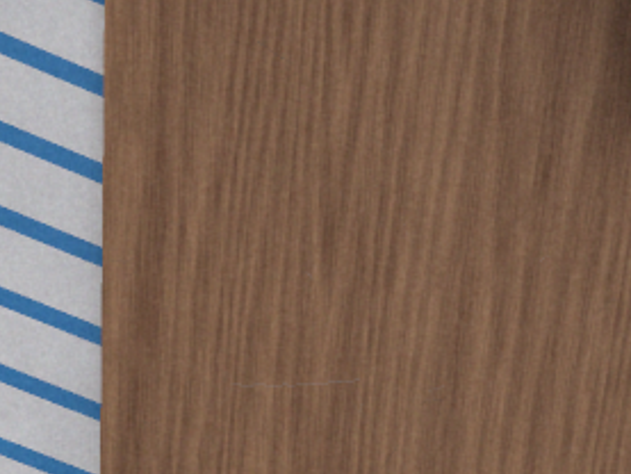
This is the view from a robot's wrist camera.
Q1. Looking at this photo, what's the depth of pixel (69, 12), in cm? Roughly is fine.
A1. About 23 cm

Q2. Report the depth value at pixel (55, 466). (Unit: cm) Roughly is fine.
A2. About 25 cm

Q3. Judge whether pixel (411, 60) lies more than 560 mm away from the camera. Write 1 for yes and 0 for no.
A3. 0

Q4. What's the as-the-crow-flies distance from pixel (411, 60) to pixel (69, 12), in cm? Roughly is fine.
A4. About 8 cm

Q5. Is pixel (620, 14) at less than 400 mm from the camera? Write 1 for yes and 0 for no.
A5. 1

